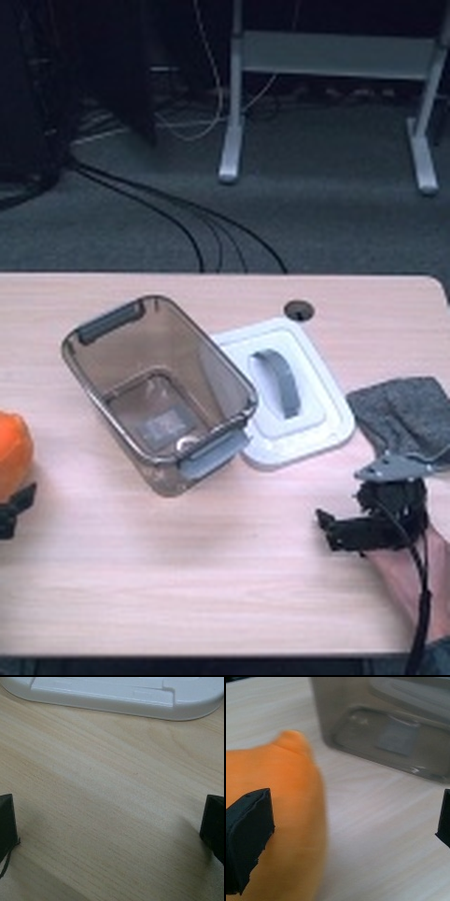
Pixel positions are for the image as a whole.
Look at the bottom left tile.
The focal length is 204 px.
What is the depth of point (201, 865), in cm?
9.4
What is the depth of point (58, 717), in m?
0.136
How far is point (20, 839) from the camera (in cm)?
9.9
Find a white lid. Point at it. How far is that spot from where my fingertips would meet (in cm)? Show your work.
Where the fingertips would meet: pixel (106, 800), depth ≈ 11.2 cm
White lid: pixel (117, 691), depth ≈ 13.2 cm
Ahead = object depth − fingertip depth = 13.2 − 11.2 = 2.0 cm
Right of the fingertips ≈ 0.9 cm
Down from the fingertips ≈ -7.0 cm
Straight-line distance = √(ahead² + right² + down²) = √(2.0² + 0.9² + (-7.0)²) = 7.3 cm
